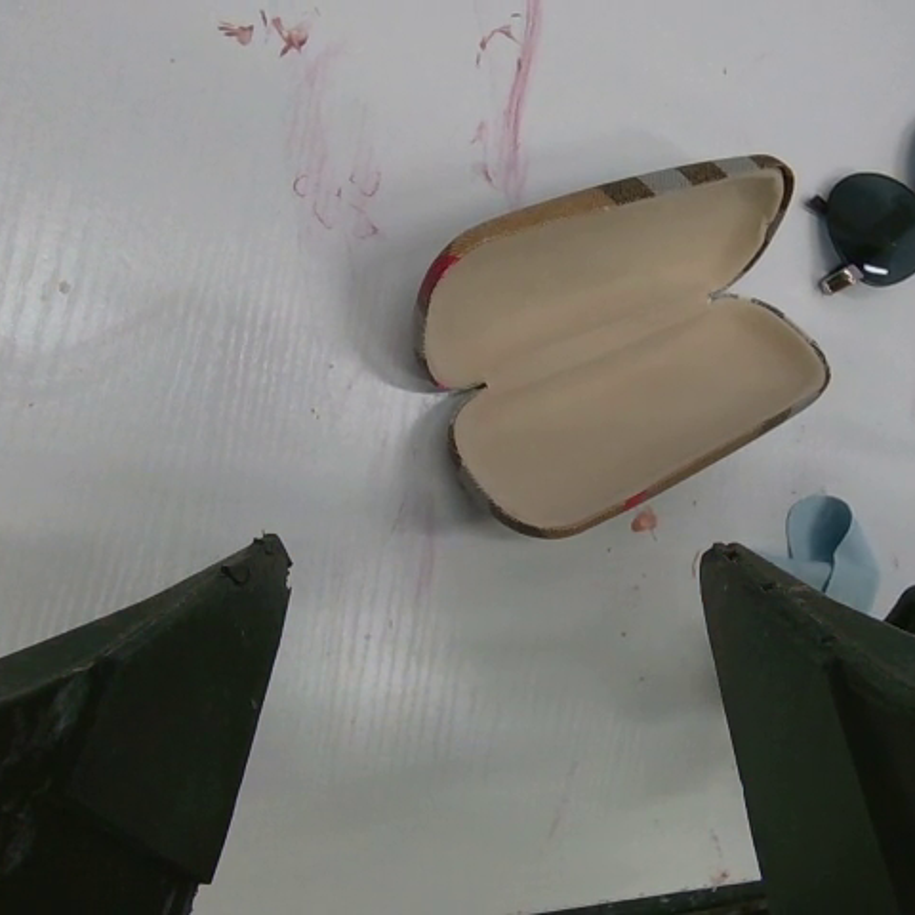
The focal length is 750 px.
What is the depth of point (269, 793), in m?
0.234
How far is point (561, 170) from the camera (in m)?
0.277
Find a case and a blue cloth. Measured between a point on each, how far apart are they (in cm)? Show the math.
Case: pixel (614, 366), depth ≈ 29.3 cm
Blue cloth: pixel (832, 557), depth ≈ 36.5 cm
Gap across the image ≈ 14.2 cm
Depth gap = 36.5 - 29.3 = 7.2 cm
Distance = √(gap across the image² + depth gap²) = √(14.2² + 7.2²) = 15.9 cm
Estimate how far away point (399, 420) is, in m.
0.250
